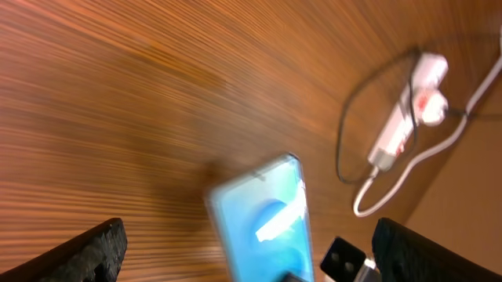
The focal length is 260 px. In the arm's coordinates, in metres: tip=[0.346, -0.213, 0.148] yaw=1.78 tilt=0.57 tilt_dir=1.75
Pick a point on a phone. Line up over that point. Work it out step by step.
Phone: pixel (256, 204)
Going straight down, the gripper lands at: (148, 107)
Gap right in the image ≈ 0.037 m
Gap up in the image ≈ -0.038 m
Image right, in the arm's axes = (cos(yaw), sin(yaw)) = (cos(1.78), sin(1.78)) = (-0.208, 0.978)
Image up, in the arm's axes = (-sin(yaw), cos(yaw)) = (-0.978, -0.208)
Move = gap right × image right + gap up × image up = 0.037 × (-0.208, 0.978) + (-0.038) × (-0.978, -0.208) = (0.029, 0.044) m
New position = tip + move = (0.346, -0.213) + (0.029, 0.044) = (0.375, -0.169) m
Length of the move = √(0.029² + 0.044²) = 0.053 m
Lined up before the move (within 0.02 m)? 0.053 ≥ 0.02, so no
